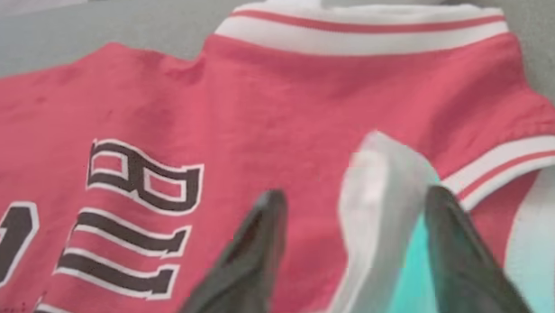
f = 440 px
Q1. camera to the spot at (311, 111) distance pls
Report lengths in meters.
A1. 0.183 meters

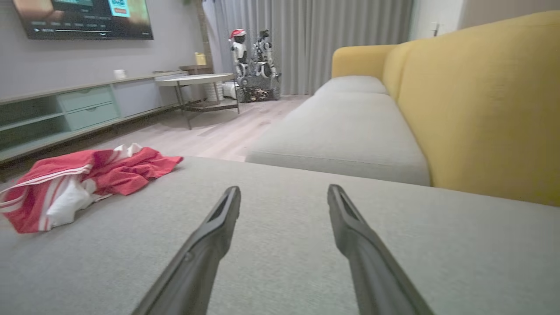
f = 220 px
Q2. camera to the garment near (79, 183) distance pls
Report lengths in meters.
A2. 0.383 meters

